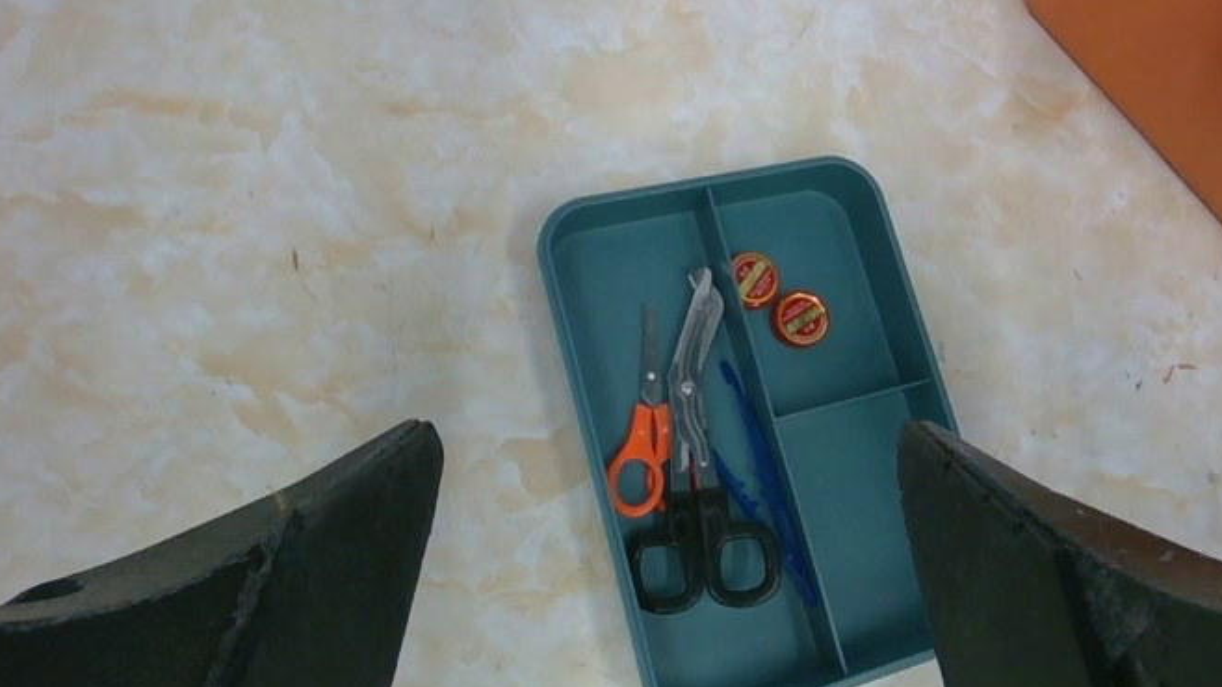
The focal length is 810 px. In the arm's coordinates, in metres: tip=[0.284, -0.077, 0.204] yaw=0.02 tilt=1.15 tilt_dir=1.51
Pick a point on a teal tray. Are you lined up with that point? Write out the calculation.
Teal tray: at (736, 663)
Where the gripper would land if lowered straight down: (580, 511)
Offset right in the picture ≈ 0.066 m
Offset up in the picture ≈ -0.060 m
Picture right, in the arm's axes = (cos(yaw), sin(yaw)) = (cos(0.02), sin(0.02)) = (1.000, 0.020)
Picture up, in the arm's axes = (-sin(yaw), cos(yaw)) = (-0.020, 1.000)
Move = offset right × picture right + offset up × picture up = 0.066 × (1.000, 0.020) + (-0.060) × (-0.020, 1.000) = (0.067, -0.059) m
New position = tip + move = (0.284, -0.077) + (0.067, -0.059) = (0.351, -0.136) m
Length of the move = √(0.067² + (-0.059)²) = 0.089 m
Lined up (within 0.02 m)? 0.089 ≥ 0.02, so no
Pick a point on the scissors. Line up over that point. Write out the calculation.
Scissors: at (643, 450)
Where the gripper would land if lowered straight down: (580, 511)
Offset right in the picture ≈ 0.025 m
Offset up in the picture ≈ 0.024 m
Picture right, in the arm's axes = (cos(yaw), sin(yaw)) = (cos(0.02), sin(0.02)) = (1.000, 0.020)
Picture up, in the arm's axes = (-sin(yaw), cos(yaw)) = (-0.020, 1.000)
Move = offset right × picture right + offset up × picture up = 0.025 × (1.000, 0.020) + 0.024 × (-0.020, 1.000) = (0.025, 0.025) m
New position = tip + move = (0.284, -0.077) + (0.025, 0.025) = (0.309, -0.052) m
Length of the move = √(0.025² + 0.025²) = 0.035 m
Lined up to begin with (within 0.02 m)? 0.035 ≥ 0.02, so no
